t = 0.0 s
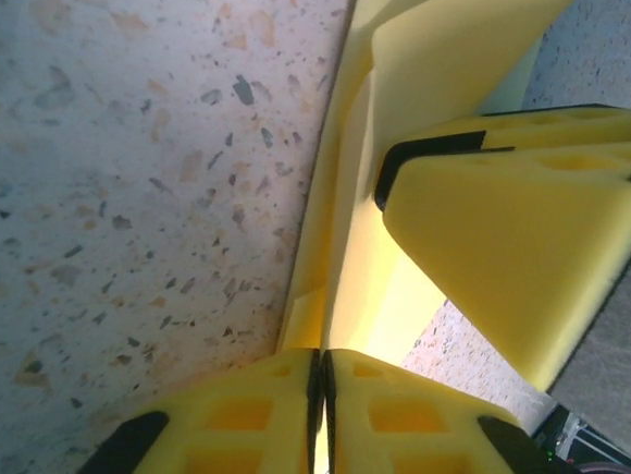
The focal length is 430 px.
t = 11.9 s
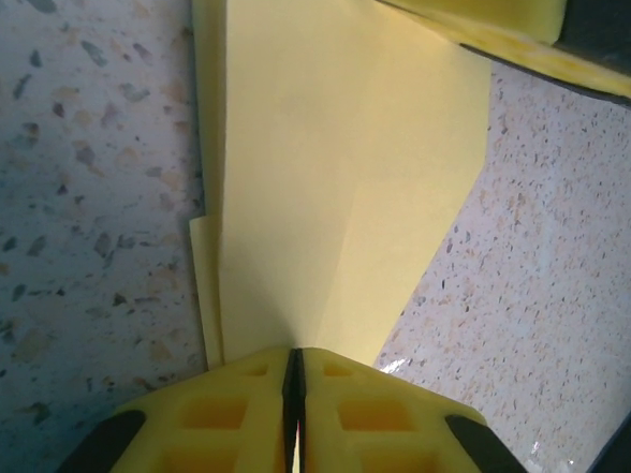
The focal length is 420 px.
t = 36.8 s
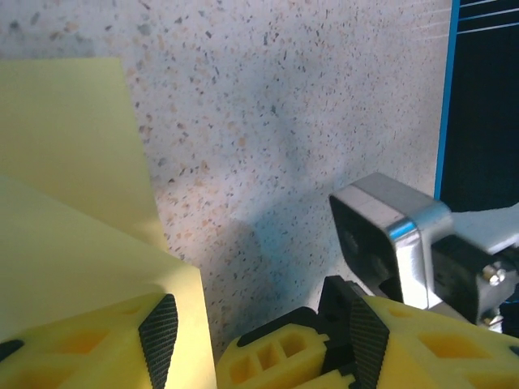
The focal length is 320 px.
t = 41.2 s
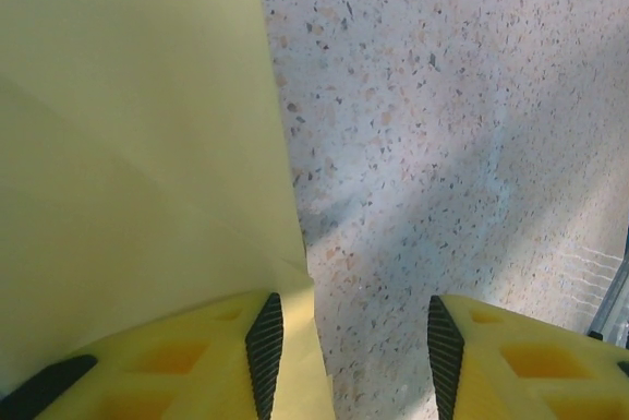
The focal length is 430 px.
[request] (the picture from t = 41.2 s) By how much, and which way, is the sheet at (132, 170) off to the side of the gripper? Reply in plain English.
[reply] It's 3.7 cm left.
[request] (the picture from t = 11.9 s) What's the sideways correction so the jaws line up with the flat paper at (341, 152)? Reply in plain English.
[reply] Approximately 1.0 cm right.
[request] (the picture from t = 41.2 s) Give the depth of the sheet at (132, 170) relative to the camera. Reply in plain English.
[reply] Roughly 7.0 cm.
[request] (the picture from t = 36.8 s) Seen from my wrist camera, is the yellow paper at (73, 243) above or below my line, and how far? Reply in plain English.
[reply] Looks like 2.7 cm up.
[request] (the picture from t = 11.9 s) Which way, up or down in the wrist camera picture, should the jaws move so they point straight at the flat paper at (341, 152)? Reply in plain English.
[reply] In the picture, up.
